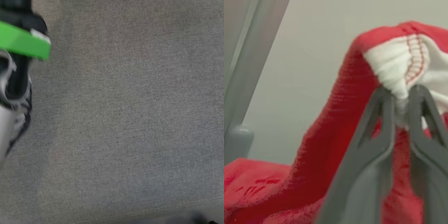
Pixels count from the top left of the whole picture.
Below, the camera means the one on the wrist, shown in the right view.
The camera's distance to the spot at pixel 345,192 comes out to 7 cm.
The distance separating the spot at pixel 310,109 and the spot at pixel 243,117 is roughly 11 cm.
For the spot at pixel 275,117 versus the spot at pixel 255,9, the deeper object is the spot at pixel 275,117.
The camera is separated from the spot at pixel 232,39 by 49 cm.
The picture puts the spot at pixel 310,109 at a depth of 61 cm.
